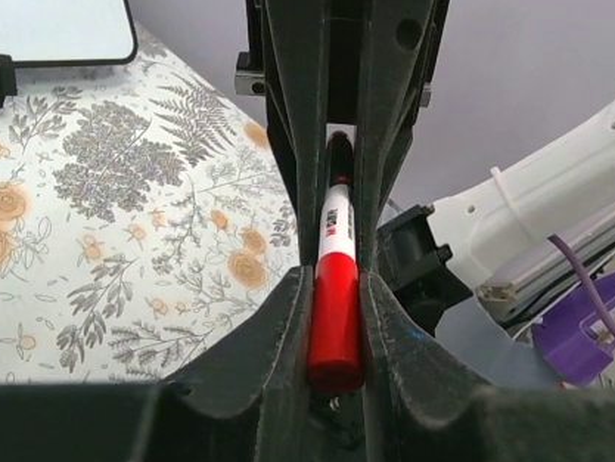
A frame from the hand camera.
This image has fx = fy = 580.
camera-to-spot at 465,95 distance (centimetres)	69
the spot at 157,284 camera range (centimetres)	45
depth of the spot at 174,273 (centimetres)	47
